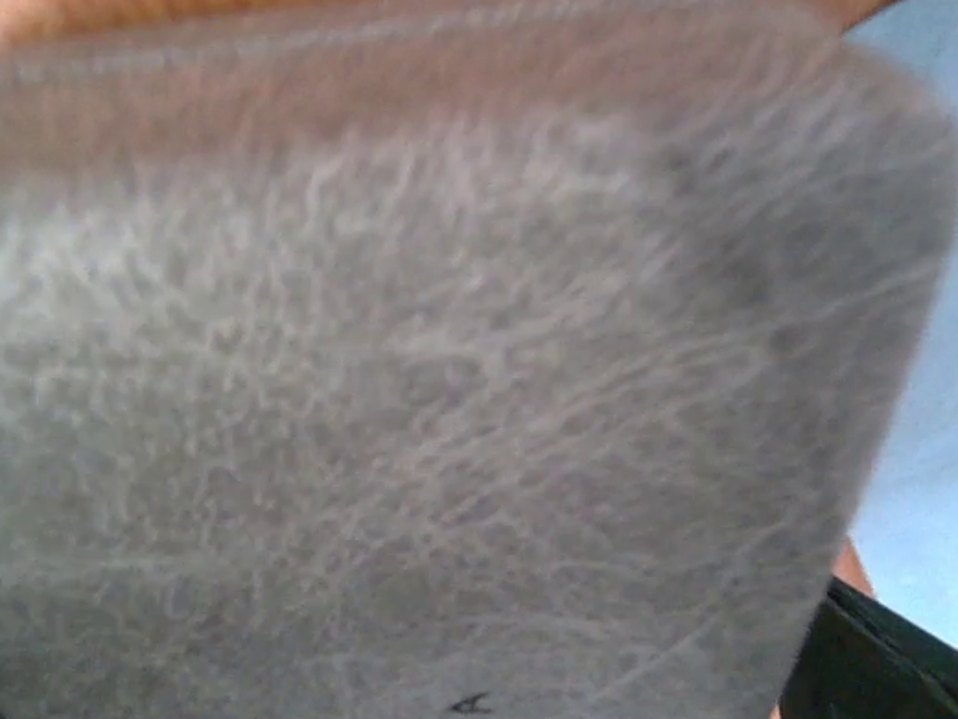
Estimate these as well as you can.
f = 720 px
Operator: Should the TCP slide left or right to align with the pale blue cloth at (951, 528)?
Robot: right
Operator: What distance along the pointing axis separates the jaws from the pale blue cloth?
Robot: around 25 mm
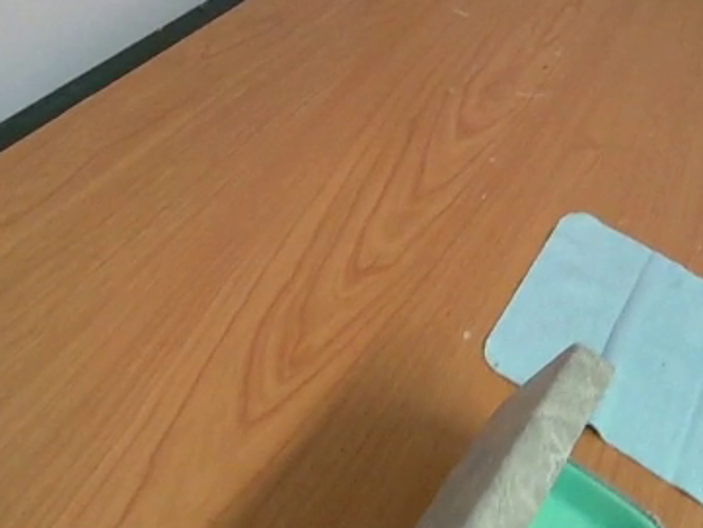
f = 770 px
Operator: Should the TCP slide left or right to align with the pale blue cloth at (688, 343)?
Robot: right
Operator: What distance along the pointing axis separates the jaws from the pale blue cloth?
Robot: around 248 mm
